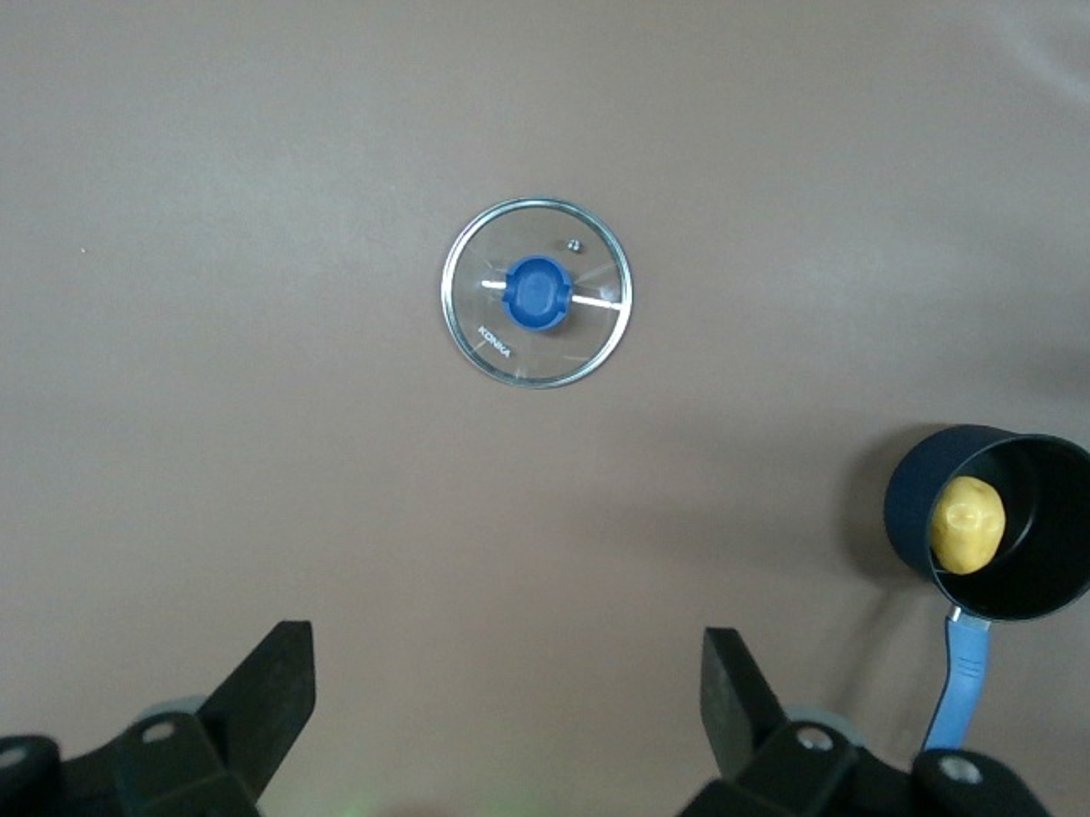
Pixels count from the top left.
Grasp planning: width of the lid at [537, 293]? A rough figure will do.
Roughly 173 mm.
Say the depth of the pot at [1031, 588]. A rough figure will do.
Roughly 611 mm.
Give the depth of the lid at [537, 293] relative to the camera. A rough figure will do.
Roughly 550 mm.
